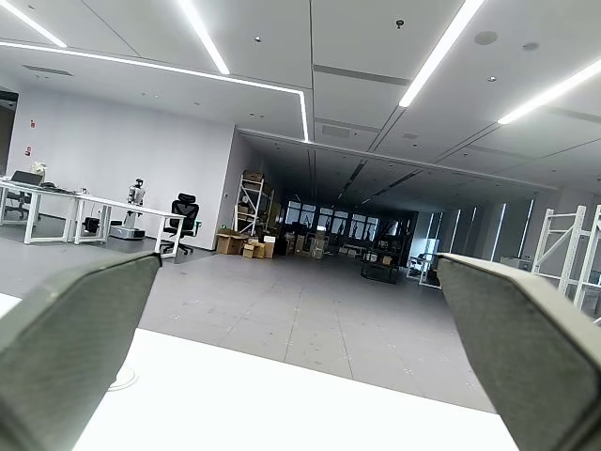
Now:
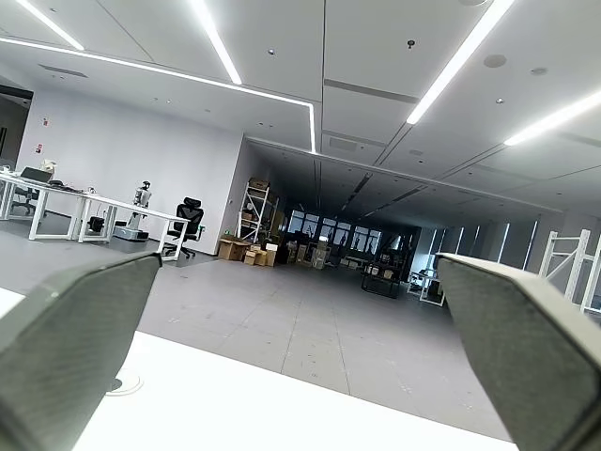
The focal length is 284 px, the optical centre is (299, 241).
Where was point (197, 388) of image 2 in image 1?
[197, 380]
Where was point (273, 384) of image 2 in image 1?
[274, 373]
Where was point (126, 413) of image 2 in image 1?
[125, 409]
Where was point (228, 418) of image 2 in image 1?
[229, 408]
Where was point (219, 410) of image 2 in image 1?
[219, 400]
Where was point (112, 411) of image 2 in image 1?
[110, 407]
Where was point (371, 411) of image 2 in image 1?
[372, 393]
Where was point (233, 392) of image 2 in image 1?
[233, 382]
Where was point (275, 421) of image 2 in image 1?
[276, 408]
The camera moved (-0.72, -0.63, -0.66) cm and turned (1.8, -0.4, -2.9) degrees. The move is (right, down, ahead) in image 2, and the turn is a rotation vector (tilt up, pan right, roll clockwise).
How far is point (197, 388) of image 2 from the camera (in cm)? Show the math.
In image 1: (197, 380)
Lens distortion: small
With the camera's turn undone = (197, 380) rotated by (-1.8, 0.4, 2.9) degrees = (190, 385)
Shift in x = 190 − 197 = -7 px, too small to triangulate
Estimated depth ≈ 37.9 cm
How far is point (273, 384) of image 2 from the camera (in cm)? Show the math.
In image 1: (274, 373)
Lens distortion: small
With the camera's turn undone = (274, 373) rotated by (-1.8, 0.4, 2.9) degrees = (269, 383)
Shift in x = 269 − 273 = -4 px, too small to triangulate
Estimated depth ≈ 43.1 cm
